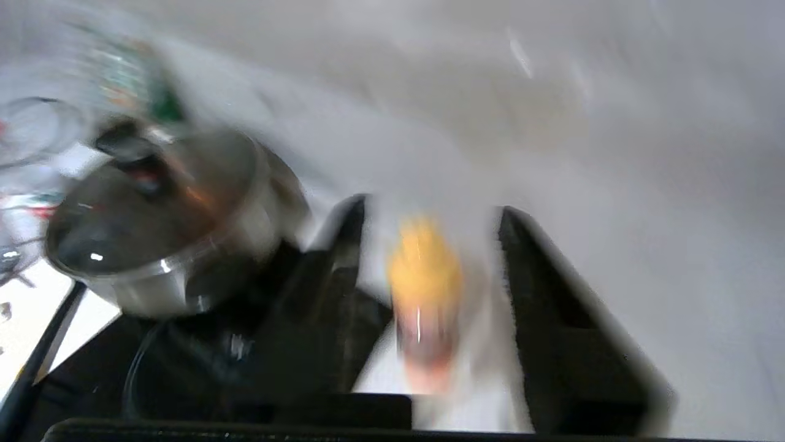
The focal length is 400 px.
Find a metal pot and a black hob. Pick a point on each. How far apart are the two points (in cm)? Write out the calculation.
Metal pot: at (162, 232), depth ≈ 43.8 cm
Black hob: at (219, 366), depth ≈ 45.1 cm
Difference in the image plane ≈ 16.3 cm
Depth difference = 45.1 − 43.8 = 1.3 cm
Distance = √(difference in the image plane² + depth difference²) = √(16.3² + 1.3²) = 16.4 cm
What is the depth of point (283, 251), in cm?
56.1
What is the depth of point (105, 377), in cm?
45.1
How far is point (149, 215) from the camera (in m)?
0.456
